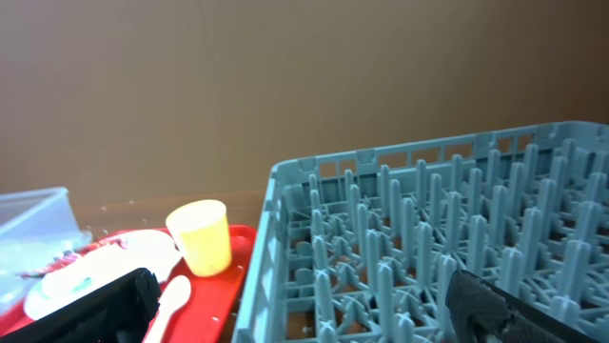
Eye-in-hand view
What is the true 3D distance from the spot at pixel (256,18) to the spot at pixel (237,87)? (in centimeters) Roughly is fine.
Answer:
Just about 13 centimeters.
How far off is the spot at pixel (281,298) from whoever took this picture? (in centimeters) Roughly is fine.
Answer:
Around 32 centimeters.
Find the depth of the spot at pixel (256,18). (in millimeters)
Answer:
Depth: 541 millimeters.
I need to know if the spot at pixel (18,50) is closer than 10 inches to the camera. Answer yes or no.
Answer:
no
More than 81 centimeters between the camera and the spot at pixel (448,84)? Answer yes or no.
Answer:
no
